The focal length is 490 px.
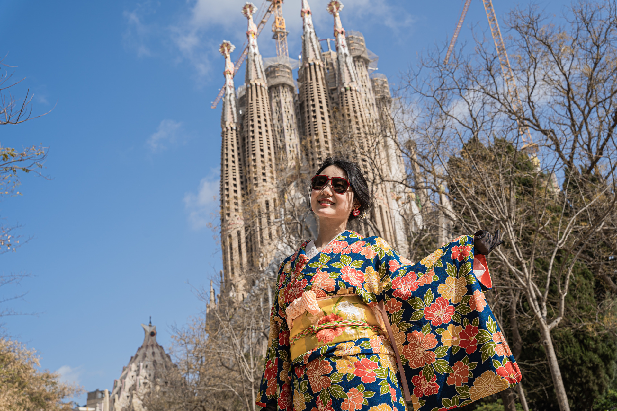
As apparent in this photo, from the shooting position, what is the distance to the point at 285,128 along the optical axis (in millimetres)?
46969

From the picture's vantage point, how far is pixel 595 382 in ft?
39.0

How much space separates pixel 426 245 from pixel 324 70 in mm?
34586

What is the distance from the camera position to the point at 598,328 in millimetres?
11773

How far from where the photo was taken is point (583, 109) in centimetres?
1080

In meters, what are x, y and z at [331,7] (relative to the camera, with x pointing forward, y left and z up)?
(50.03, -2.30, 20.14)

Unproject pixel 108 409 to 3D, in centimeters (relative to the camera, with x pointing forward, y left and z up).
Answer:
(3362, 1367, -1393)

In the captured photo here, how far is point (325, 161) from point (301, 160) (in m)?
23.1

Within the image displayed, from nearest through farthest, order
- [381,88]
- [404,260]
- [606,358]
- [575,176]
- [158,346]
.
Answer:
[404,260] → [575,176] → [606,358] → [158,346] → [381,88]

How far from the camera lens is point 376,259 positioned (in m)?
2.75

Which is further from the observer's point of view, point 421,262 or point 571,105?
point 571,105

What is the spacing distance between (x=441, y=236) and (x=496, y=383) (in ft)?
33.0

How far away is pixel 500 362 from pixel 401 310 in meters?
0.54

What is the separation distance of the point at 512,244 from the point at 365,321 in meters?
6.99

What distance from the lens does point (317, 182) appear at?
3053 mm

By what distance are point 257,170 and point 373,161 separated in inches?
558

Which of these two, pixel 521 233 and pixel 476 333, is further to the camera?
pixel 521 233

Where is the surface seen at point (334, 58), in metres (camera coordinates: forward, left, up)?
(50.78, -2.67, 15.20)

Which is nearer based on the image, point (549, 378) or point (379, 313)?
point (379, 313)

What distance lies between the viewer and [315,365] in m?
2.46

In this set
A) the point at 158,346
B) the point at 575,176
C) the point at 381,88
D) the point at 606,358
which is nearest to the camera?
the point at 575,176

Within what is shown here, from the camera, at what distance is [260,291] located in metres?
17.0

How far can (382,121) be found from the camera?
13008 mm
